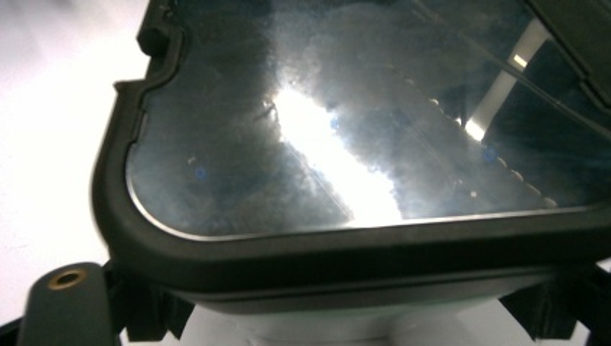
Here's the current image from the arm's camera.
Need to know the nearer one: pixel column 483, row 245 or pixel column 105, row 97.
Pixel column 483, row 245.
I'd like the distance from the camera to pixel column 55, row 216.
134 mm.
Determine the distance from pixel column 284, row 265 to pixel column 55, row 216.
134 mm.
Work out how far pixel column 105, row 97 is from pixel column 345, row 254.
179 mm.
Estimate the camera's range to pixel column 345, row 254.
49 mm.
